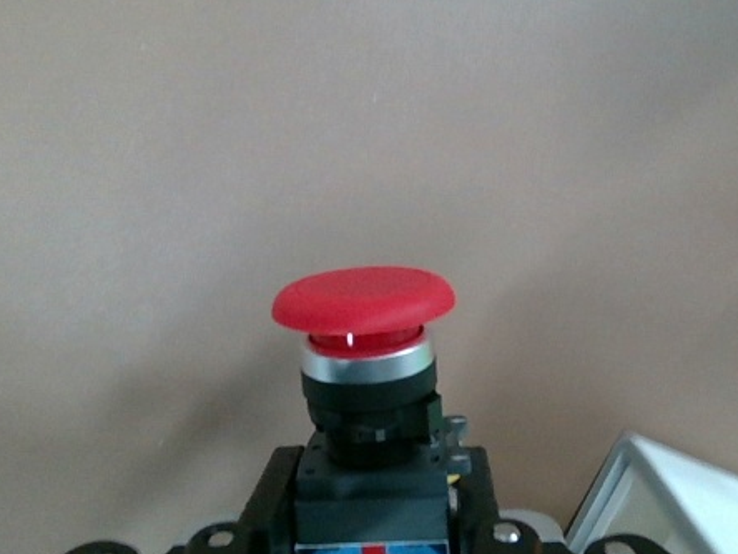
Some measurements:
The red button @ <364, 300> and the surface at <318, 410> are 0.027 metres apart.
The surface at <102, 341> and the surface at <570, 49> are 0.332 metres apart.
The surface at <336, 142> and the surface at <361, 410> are 0.256 metres apart.
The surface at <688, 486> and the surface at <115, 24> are 0.417 metres apart.
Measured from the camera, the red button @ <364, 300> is 0.140 metres away.
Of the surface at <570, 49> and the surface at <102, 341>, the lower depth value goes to the surface at <570, 49>.
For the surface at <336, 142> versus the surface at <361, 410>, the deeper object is the surface at <336, 142>.
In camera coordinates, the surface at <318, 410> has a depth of 0.146 metres.
